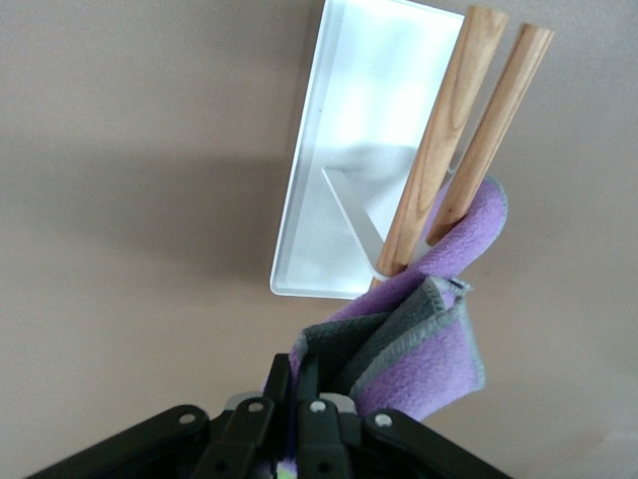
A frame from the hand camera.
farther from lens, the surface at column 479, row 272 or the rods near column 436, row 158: the surface at column 479, row 272
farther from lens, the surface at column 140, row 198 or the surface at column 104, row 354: the surface at column 104, row 354
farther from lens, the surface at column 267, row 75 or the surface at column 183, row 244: the surface at column 183, row 244
